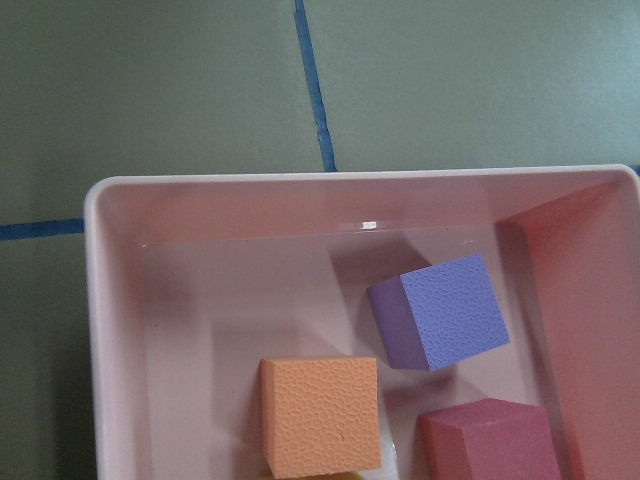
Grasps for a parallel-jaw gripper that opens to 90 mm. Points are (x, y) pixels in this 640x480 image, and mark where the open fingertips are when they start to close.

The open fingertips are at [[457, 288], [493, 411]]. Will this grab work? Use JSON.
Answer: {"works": false, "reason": "finger_hits_object"}

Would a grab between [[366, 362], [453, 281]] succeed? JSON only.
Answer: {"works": false, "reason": "finger_hits_object"}

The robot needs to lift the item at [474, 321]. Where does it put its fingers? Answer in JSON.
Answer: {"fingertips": [[415, 259], [454, 368]]}

